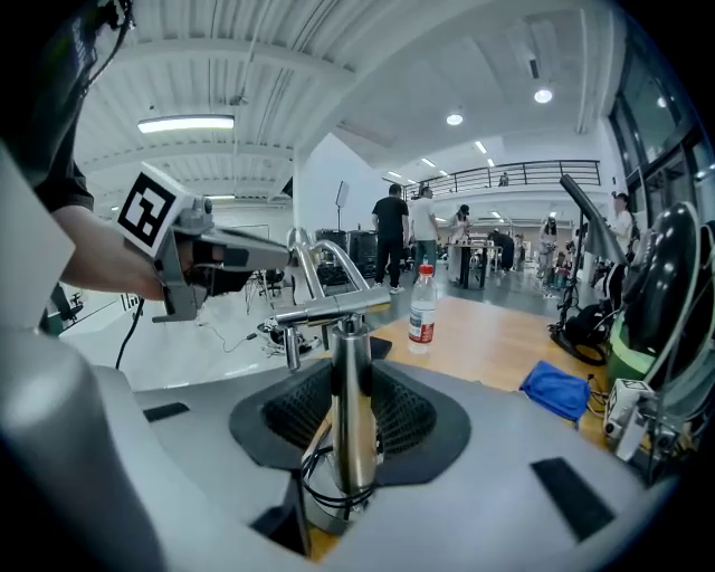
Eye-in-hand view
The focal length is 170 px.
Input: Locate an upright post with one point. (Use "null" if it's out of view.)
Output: (352, 391)
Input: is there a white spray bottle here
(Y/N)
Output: N.
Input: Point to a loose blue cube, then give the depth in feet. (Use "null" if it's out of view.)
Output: null
